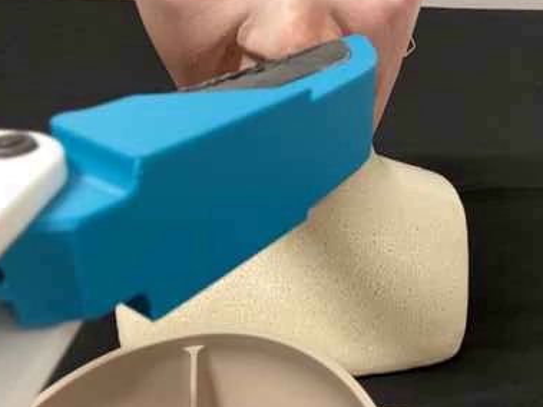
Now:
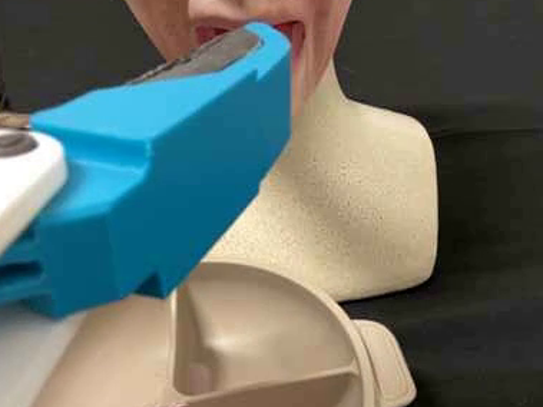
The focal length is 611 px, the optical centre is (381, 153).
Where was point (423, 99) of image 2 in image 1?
[442, 149]
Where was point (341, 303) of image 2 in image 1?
[364, 381]
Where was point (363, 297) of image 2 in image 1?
[385, 372]
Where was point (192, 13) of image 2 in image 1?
hidden
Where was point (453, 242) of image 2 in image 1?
[481, 314]
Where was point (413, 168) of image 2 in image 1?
[444, 236]
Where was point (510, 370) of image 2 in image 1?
out of view
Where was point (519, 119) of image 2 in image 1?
out of view
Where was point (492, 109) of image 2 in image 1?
[520, 163]
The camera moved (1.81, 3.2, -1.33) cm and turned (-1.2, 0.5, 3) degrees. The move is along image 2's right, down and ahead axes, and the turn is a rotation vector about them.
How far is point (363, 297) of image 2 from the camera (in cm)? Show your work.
Match in image 1: (385, 372)
Lens distortion: small
With the camera's turn undone = (385, 372) rotated by (1.2, -0.5, -3) degrees = (391, 357)
Shift in y = 357 - 297 = 60 px
Pixels from centre = 357 - 153 = 204 px
Depth = (focal length · move down - pixels from centre · move ahead) / shift = (611 · 3.2 - 204 · (-1.33)) / 60 = (1955.2 - (-271.32)) / 60 = 2226.52 / 60 = 37.1 cm
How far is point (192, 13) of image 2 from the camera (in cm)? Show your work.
Match in image 1: hidden, so can't triangulate
Depth by eye ≈ 25.0 cm
